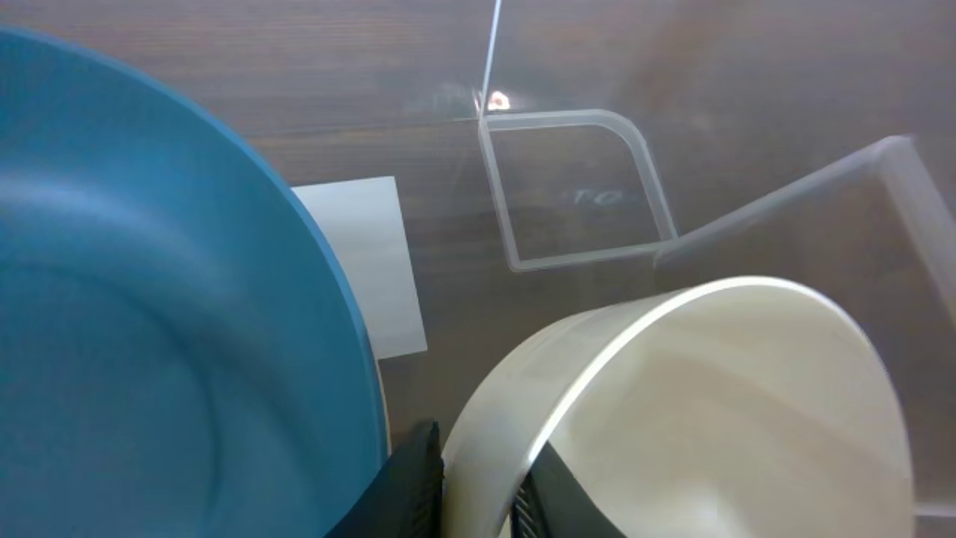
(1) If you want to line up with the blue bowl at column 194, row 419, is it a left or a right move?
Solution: left
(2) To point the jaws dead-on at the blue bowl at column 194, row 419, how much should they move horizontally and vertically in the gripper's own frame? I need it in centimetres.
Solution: left: 8.1 centimetres, down: 2.7 centimetres
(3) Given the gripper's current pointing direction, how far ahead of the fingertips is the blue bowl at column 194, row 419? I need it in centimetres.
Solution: 3.4 centimetres
